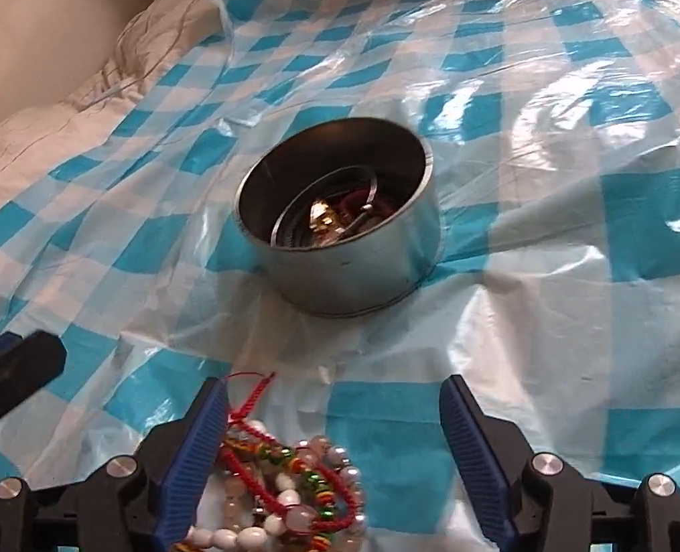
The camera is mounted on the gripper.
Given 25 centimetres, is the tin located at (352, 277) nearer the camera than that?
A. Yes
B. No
A
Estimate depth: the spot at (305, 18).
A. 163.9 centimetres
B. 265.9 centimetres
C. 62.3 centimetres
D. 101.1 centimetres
C
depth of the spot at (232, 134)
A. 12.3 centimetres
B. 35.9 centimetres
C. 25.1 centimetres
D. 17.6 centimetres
B
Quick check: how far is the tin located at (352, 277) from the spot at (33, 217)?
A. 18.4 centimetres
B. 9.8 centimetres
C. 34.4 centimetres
C
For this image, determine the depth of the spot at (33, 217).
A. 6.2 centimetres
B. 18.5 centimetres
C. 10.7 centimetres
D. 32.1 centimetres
D
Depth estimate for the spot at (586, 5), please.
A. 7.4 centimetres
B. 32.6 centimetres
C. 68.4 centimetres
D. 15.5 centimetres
B
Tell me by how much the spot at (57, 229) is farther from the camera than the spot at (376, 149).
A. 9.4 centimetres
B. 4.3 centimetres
A
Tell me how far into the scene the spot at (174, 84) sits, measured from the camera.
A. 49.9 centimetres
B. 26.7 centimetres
A
